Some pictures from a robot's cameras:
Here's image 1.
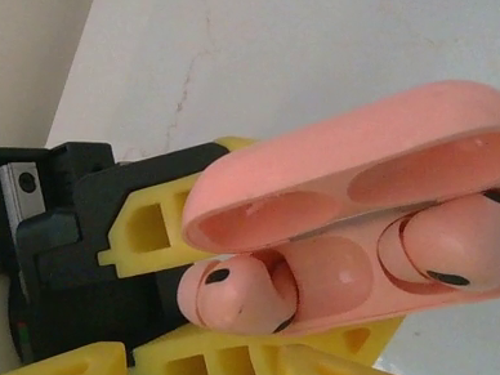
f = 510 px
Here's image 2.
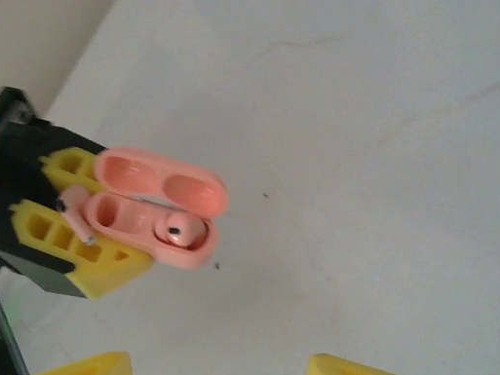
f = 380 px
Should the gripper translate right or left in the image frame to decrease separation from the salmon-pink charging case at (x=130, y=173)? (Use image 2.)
Left.
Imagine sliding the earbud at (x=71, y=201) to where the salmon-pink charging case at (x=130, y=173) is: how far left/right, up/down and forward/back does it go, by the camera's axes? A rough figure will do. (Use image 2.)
Right: 26 mm, up: 13 mm, back: 1 mm.
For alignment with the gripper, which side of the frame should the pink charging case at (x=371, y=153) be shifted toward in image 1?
Left.
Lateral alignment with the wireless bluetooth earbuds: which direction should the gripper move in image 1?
Right.
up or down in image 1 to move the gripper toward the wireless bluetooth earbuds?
Up.
